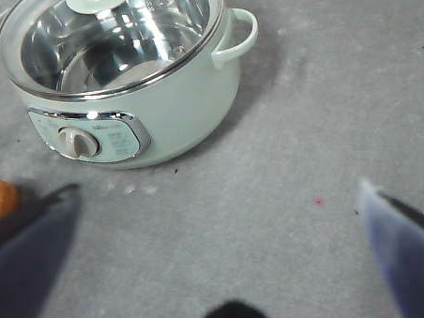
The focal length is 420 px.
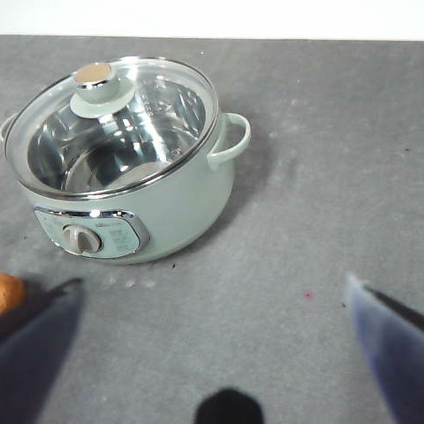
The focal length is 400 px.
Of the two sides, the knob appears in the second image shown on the left.
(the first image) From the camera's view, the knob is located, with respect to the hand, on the left.
